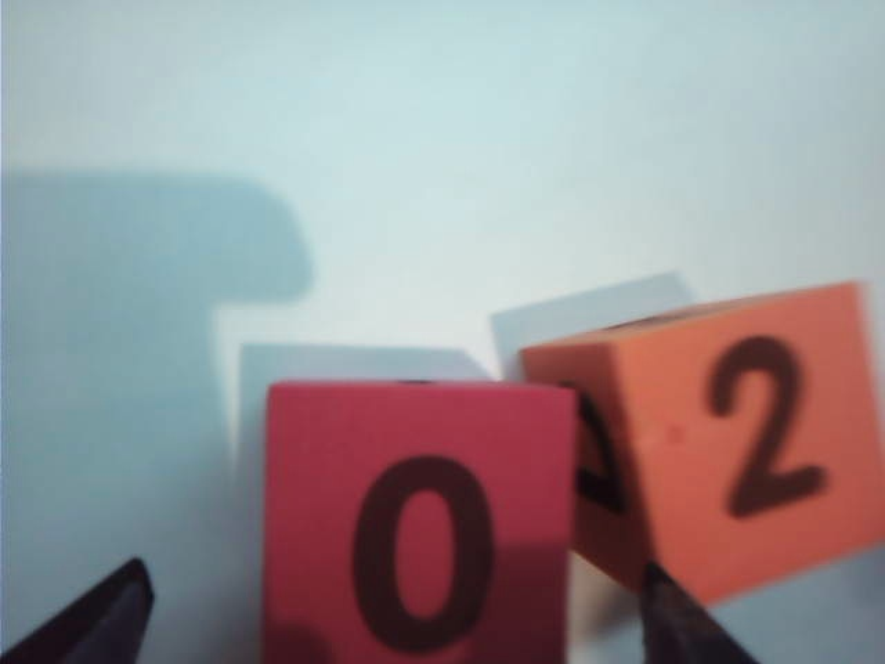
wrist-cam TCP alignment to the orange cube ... 58 millimeters right, 6 millimeters up.
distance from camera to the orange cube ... 112 millimeters.
